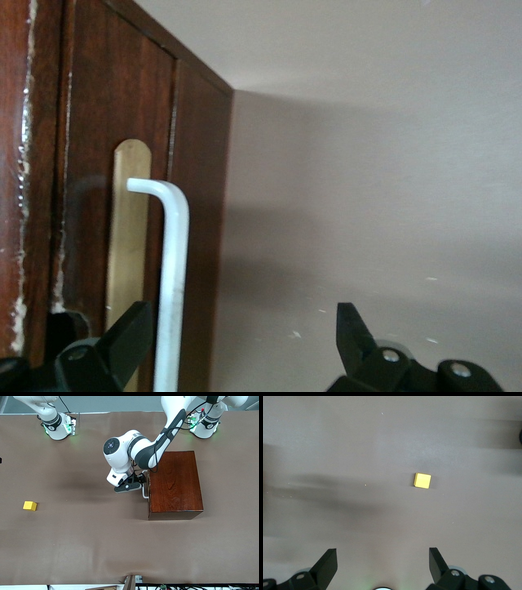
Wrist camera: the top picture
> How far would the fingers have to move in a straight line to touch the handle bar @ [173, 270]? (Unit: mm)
44
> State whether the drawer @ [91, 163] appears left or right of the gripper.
left
